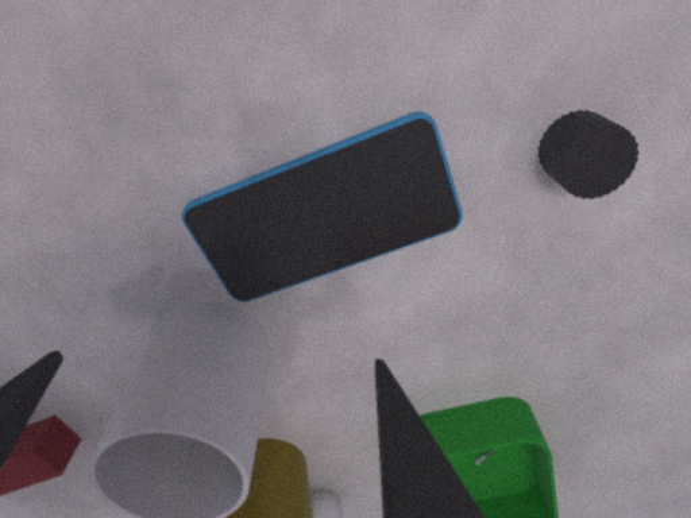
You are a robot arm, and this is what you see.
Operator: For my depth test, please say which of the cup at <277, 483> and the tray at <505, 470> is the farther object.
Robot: the tray
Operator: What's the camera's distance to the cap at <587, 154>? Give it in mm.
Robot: around 229 millimeters
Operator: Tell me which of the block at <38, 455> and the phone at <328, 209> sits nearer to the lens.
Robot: the phone
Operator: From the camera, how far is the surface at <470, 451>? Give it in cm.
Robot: around 32.5 centimeters
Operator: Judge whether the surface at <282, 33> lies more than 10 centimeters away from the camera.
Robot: yes
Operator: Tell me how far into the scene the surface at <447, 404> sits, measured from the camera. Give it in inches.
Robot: around 14.0 inches
